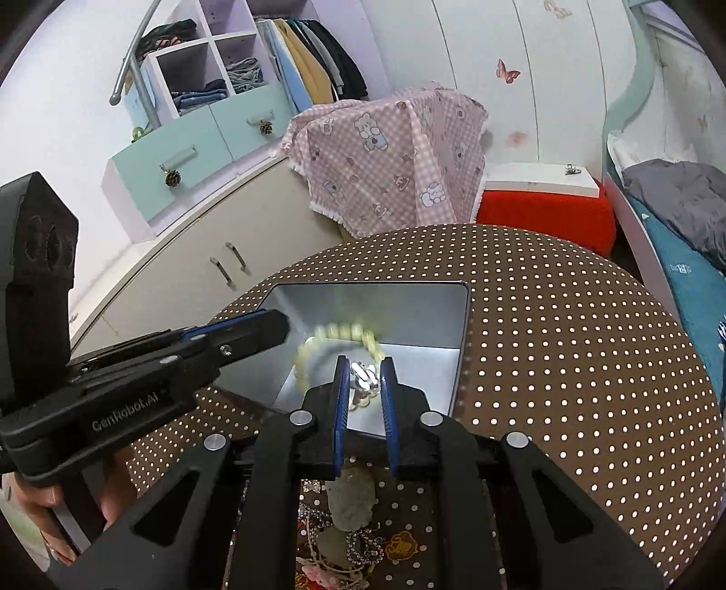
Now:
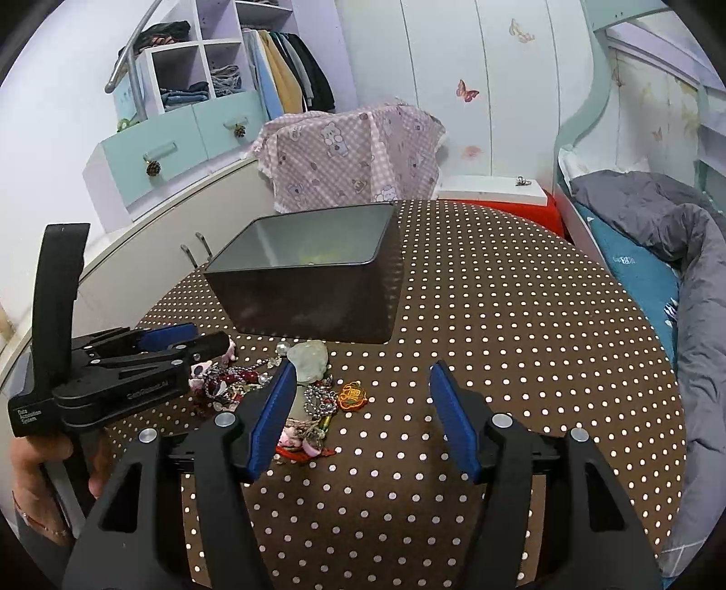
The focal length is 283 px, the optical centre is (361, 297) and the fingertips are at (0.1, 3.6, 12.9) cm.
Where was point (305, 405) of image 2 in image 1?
[349, 553]
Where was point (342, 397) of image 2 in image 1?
[390, 549]
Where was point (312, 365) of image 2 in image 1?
[356, 512]
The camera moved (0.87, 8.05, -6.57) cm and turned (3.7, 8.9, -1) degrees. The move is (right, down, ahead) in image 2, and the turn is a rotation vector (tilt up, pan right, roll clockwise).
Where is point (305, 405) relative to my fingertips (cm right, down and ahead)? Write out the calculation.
In image 1: (349, 553)
Lens distortion: too large to triangulate
Estimated depth ≈ 16.1 cm
Right of the camera ≈ -3.4 cm
Down from the camera ≈ 6.6 cm
Offset = (right, down, depth) − fingertips = (-3.4, 6.6, 16.1) − (0.1, 3.6, 12.9) = (-3.5, 3.0, 3.2) cm
Would closing now pinch that exact spot? no
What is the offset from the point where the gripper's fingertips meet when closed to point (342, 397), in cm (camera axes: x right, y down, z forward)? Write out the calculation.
In image 1: (390, 549)
Lens distortion: too large to triangulate
Estimated depth ≈ 16.3 cm
Right of the camera ≈ -1.1 cm
Down from the camera ≈ 6.1 cm
Offset = (right, down, depth) − fingertips = (-1.1, 6.1, 16.3) − (0.1, 3.6, 12.9) = (-1.2, 2.5, 3.4) cm
Would closing now pinch that exact spot? no
